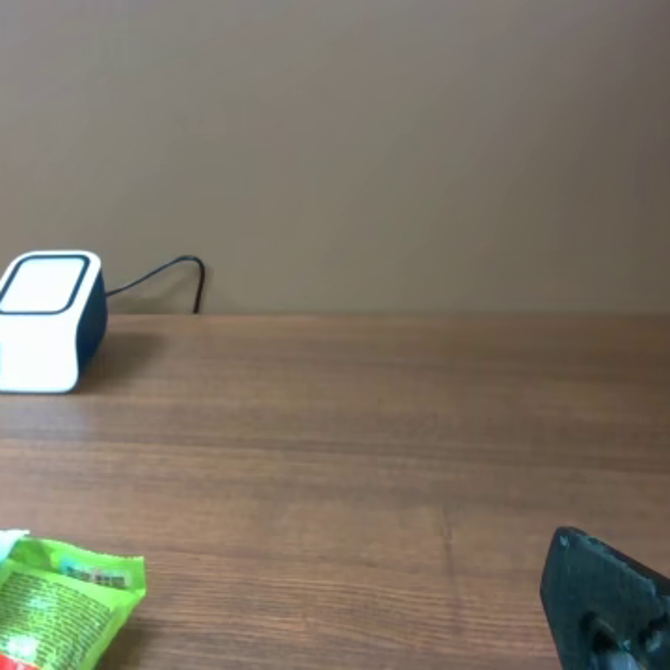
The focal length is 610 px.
Q1. Sideways, where's the green plastic packet compared to the fingertips in cm?
A1. Left: 8.8 cm.

Q2. What is the vertical displacement of the green plastic packet from the gripper axis in the gripper's own frame in cm?
A2. Down: 14.8 cm.

Q3. Along the gripper's forward direction, how far do the fingertips have left to the green plastic packet in cm?
A3. 11.9 cm.

